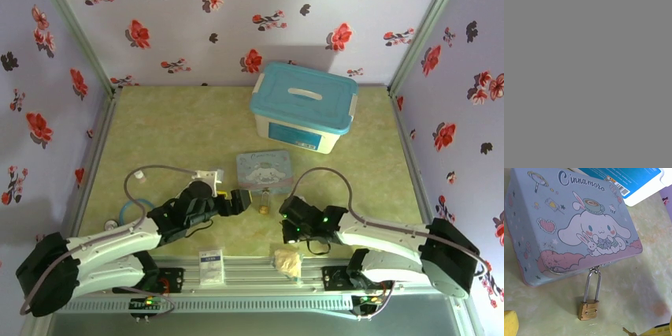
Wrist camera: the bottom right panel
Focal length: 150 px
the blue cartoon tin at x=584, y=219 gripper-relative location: left: 1.2 cm, up: 2.6 cm, forward: 11.9 cm
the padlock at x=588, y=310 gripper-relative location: left: 0.7 cm, down: 9.2 cm, forward: 8.5 cm
